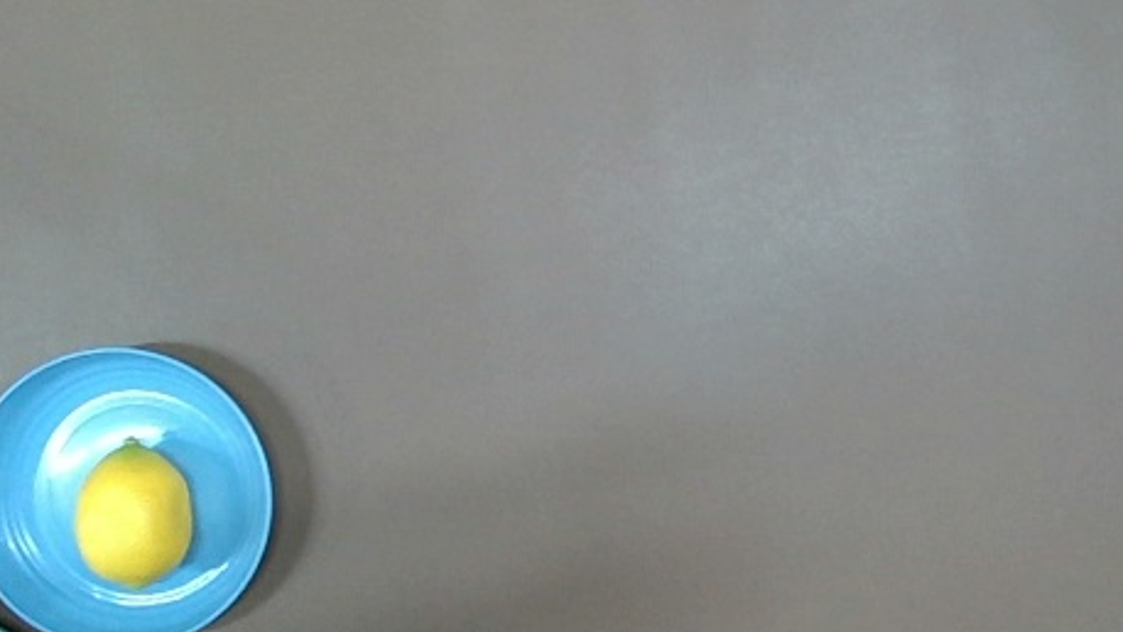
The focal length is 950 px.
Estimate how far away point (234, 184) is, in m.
0.63
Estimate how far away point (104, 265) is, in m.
0.63
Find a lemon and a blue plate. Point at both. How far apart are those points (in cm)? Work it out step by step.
Lemon: pixel (131, 515), depth ≈ 57.1 cm
Blue plate: pixel (13, 481), depth ≈ 61.0 cm
Offset in the image plane ≈ 10.2 cm
Depth offset = 61.0 − 57.1 = 3.9 cm
Distance = √(offset in the image plane² + depth offset²) = √(10.2² + 3.9²) = 10.9 cm
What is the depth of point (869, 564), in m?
0.64
